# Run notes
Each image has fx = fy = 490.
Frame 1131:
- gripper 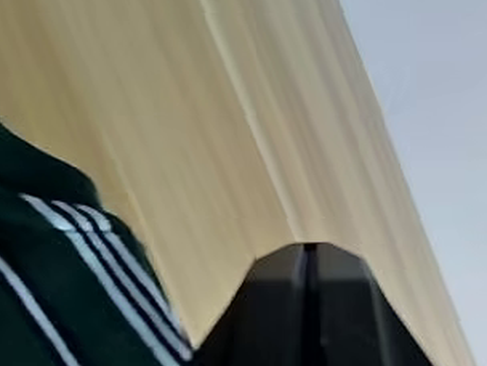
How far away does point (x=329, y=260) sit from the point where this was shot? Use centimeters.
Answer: ~7.8 centimetres
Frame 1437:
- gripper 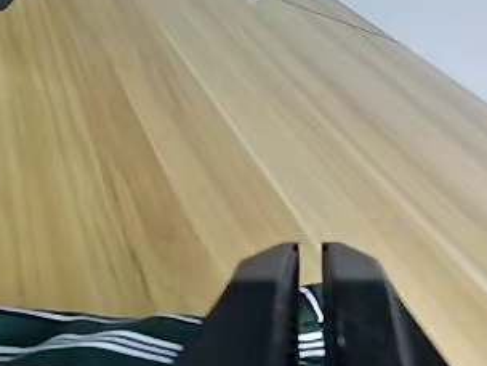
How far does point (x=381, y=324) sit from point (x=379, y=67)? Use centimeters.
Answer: ~64.1 centimetres
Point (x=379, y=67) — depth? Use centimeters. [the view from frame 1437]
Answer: ~66.1 centimetres
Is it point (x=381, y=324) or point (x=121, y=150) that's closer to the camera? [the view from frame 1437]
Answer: Point (x=381, y=324)
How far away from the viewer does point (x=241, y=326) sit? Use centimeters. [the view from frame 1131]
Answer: ~6.6 centimetres
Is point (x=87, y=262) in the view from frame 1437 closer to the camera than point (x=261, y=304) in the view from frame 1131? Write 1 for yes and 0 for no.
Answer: 0
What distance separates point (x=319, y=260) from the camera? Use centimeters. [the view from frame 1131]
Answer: ~7.9 centimetres
